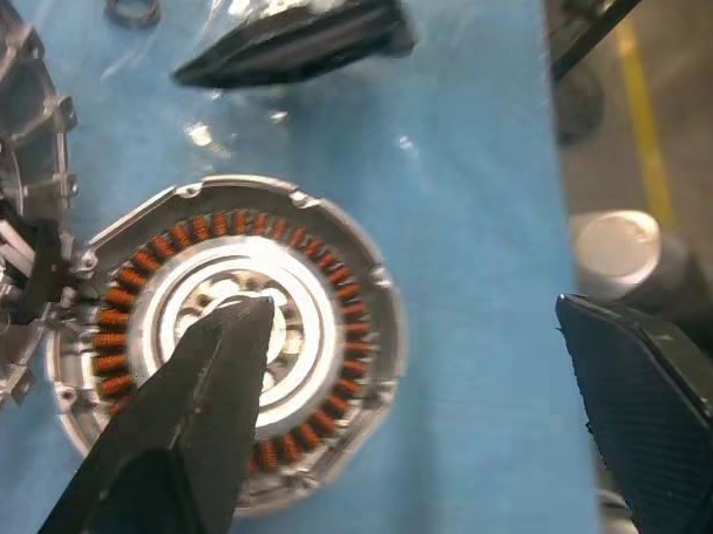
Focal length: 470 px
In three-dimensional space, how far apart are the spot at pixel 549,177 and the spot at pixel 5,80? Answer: 8.0 inches
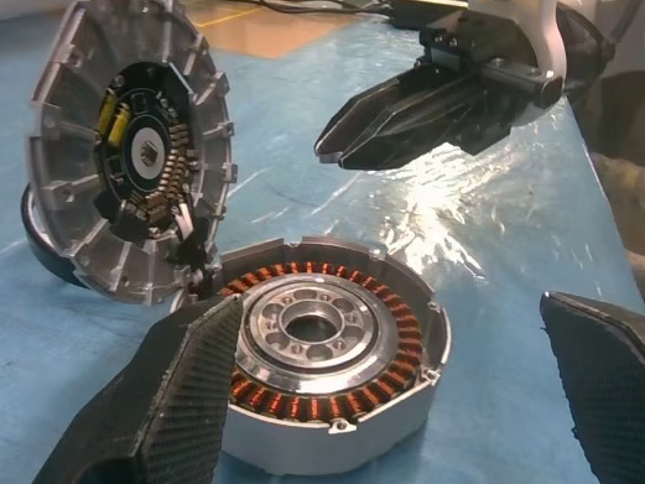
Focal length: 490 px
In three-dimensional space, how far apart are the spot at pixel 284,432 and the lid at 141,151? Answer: 3.6 inches
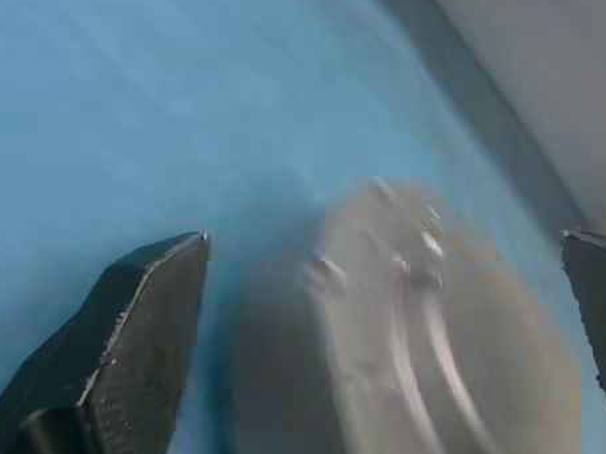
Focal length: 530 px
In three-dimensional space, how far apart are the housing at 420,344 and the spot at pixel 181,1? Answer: 4.6 inches
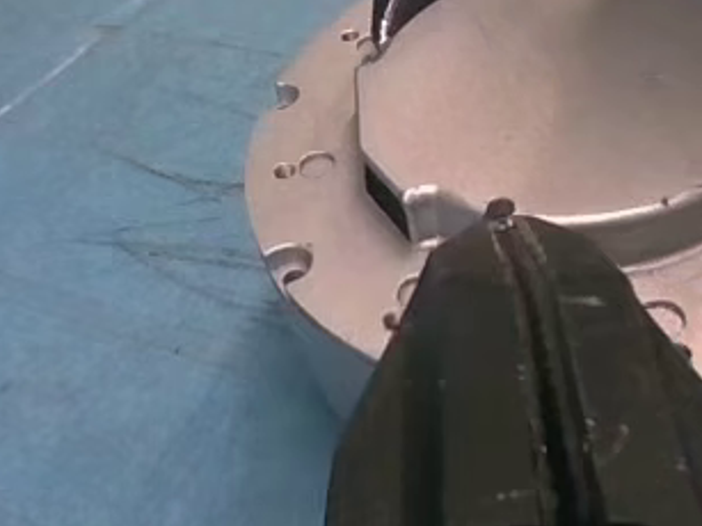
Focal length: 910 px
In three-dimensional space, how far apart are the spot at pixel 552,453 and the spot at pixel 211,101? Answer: 5.8 inches
